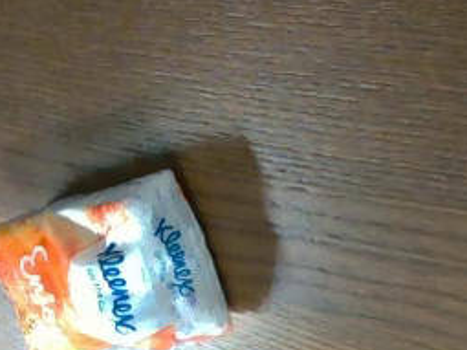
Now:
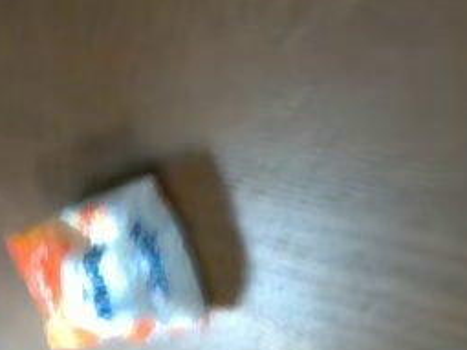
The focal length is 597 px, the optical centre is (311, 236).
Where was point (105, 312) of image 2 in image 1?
[126, 320]
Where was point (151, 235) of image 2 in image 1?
[175, 233]
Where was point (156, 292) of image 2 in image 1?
[180, 295]
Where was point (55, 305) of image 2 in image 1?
[57, 312]
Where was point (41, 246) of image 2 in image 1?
[35, 245]
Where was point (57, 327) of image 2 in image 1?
[50, 337]
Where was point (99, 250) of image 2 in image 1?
[119, 250]
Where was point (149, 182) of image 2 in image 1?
[168, 174]
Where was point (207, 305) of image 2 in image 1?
[229, 307]
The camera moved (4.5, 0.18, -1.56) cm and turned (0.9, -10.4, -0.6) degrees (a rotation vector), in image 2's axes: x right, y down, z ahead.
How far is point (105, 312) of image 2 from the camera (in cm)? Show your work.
Same point in image 1: (126, 320)
Lens distortion: small
Corrected for the turn = (126, 320) rotated by (-0.9, 10.4, 0.6) degrees = (238, 325)
Parallax in x = 238 - 105 = 133 px
Pixels from centre = 238 - 311 = -73 px
Depth = (focal length * move right - pixels from centre * move ahead) / parallax = (597 * 4.5 - (-73) * (-1.56)) / 133 = (2686.5 - 113.88) / 133 = 2572.62 / 133 = 19.3 cm
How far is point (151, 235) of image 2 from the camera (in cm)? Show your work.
Same point in image 1: (175, 233)
Lens distortion: small
Corrected for the turn = (175, 233) rotated by (-0.9, 10.4, 0.6) degrees = (286, 242)
Parallax in x = 286 - 151 = 135 px
Pixels from centre = 286 - 311 = -25 px
Depth = (focal length * move right - pixels from centre * move ahead) / parallax = (597 * 4.5 - (-25) * (-1.56)) / 135 = (2686.5 - 39) / 135 = 2647.5 / 135 = 19.6 cm
